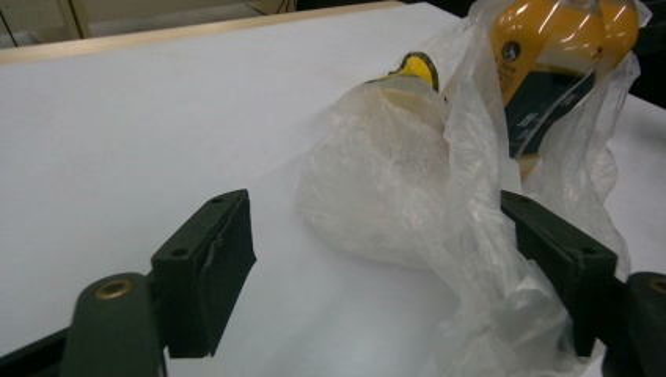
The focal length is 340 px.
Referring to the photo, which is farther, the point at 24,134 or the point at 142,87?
the point at 142,87

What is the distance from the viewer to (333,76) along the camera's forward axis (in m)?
0.36

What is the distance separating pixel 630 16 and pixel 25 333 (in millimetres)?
357

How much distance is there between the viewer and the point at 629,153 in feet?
1.18

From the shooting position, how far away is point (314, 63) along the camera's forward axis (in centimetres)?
37.2

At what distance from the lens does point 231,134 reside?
0.869 ft

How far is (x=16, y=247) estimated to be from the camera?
17.3 cm

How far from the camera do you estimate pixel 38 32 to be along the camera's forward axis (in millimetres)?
1132

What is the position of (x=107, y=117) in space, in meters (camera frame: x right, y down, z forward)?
(-0.169, -0.054, 0.253)

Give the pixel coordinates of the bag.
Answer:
(440,195)

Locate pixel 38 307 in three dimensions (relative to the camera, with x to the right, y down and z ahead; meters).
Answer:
(-0.136, 0.055, 0.156)

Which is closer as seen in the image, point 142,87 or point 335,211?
point 335,211

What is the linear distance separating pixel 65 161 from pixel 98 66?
0.407ft

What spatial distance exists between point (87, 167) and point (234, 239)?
0.609 ft

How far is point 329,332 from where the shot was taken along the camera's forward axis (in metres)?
0.17

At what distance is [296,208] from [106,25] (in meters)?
1.55

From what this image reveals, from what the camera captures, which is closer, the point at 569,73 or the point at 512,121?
the point at 569,73

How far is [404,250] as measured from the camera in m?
0.21
